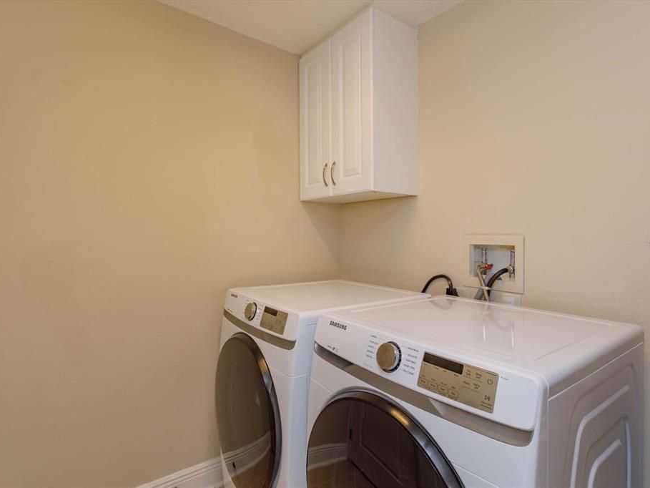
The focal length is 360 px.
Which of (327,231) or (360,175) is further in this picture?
(327,231)

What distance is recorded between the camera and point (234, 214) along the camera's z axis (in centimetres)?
180

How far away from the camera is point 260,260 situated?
1893 millimetres

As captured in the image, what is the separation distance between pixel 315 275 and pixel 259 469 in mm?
1084

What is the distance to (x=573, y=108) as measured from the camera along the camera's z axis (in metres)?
1.21

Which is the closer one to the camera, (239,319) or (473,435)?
(473,435)

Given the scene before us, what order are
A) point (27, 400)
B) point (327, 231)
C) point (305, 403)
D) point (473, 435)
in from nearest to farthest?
point (473, 435) → point (305, 403) → point (27, 400) → point (327, 231)

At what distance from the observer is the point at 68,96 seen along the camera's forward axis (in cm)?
138

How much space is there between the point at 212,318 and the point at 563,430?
147cm

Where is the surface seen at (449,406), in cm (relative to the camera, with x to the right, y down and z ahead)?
(25, 32, 71)

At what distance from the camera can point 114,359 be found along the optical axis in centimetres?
149

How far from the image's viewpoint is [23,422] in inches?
51.6

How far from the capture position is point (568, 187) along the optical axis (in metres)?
1.23

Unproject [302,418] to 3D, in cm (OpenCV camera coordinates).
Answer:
(-7, 55, 112)

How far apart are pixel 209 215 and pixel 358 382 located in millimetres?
1154

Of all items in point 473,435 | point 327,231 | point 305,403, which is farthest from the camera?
point 327,231

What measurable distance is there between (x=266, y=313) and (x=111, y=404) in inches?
32.6

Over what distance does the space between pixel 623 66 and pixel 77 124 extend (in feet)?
6.30

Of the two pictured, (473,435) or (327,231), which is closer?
(473,435)

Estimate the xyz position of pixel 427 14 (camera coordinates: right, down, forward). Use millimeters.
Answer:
(472, -1053, 1639)

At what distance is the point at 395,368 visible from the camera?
807 millimetres

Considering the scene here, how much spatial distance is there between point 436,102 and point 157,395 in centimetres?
184

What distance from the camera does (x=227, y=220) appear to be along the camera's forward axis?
1.78 metres
